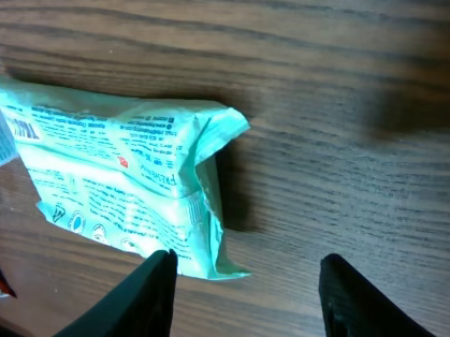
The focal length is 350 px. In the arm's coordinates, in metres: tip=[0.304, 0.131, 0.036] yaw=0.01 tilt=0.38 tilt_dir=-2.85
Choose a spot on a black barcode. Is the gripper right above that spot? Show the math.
Black barcode: at (23, 129)
Where the gripper would land: (293, 179)
Offset right in the picture: about -0.114 m
Offset up in the picture: about 0.009 m
Picture right, in the arm's axes = (cos(yaw), sin(yaw)) = (cos(0.01), sin(0.01)) = (1.000, 0.010)
Picture up, in the arm's axes = (-sin(yaw), cos(yaw)) = (-0.010, 1.000)
Move = offset right * picture right + offset up * picture up = -0.114 * (1.000, 0.010) + 0.009 * (-0.010, 1.000) = (-0.114, 0.008) m
Goal = tip + move = (0.304, 0.131) + (-0.114, 0.008) = (0.190, 0.139) m
Distance to move = sqrt((-0.114)^2 + 0.008^2) = 0.114 m
Lined up (within 0.02 m)? 0.114 >= 0.02, so no
